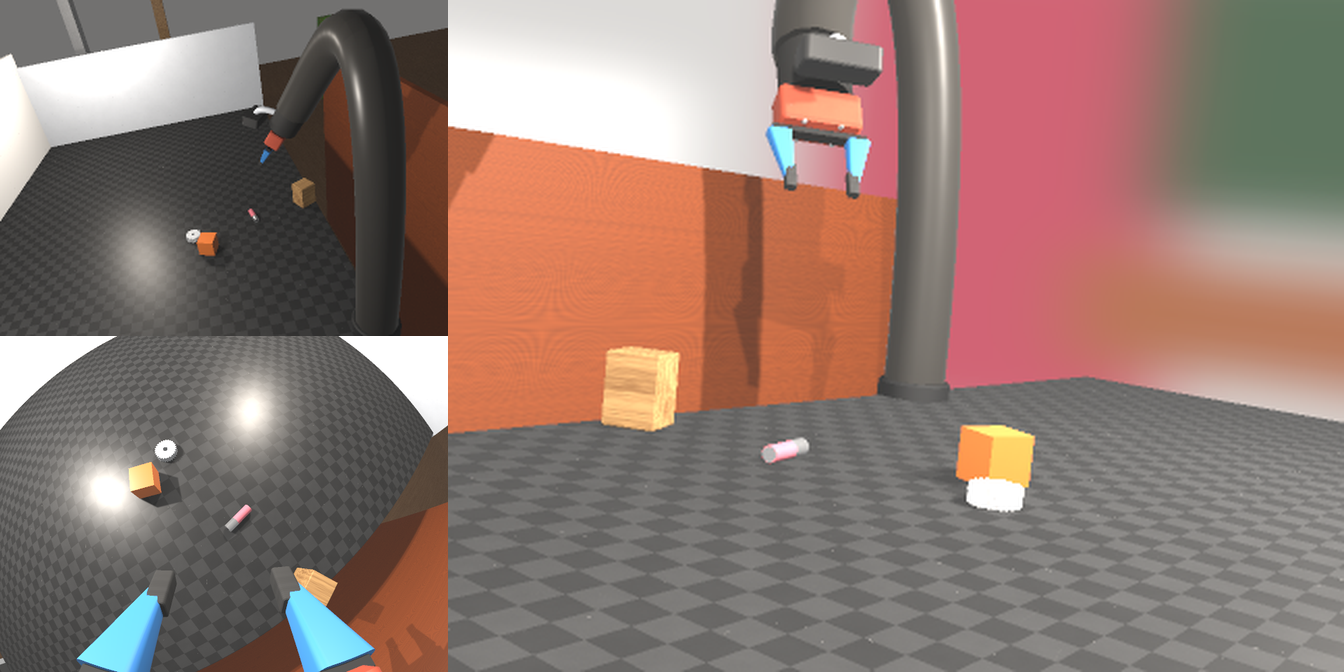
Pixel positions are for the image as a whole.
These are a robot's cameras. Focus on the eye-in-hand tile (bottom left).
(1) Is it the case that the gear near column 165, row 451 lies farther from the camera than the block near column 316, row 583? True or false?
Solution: true
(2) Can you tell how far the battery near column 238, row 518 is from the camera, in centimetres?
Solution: 31.4 centimetres
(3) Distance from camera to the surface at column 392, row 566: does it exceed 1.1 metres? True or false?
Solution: false
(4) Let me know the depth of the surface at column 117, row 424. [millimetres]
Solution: 378 millimetres
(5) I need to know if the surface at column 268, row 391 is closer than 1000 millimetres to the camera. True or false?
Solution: true
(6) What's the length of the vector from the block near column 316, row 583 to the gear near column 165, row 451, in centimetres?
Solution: 33.2 centimetres
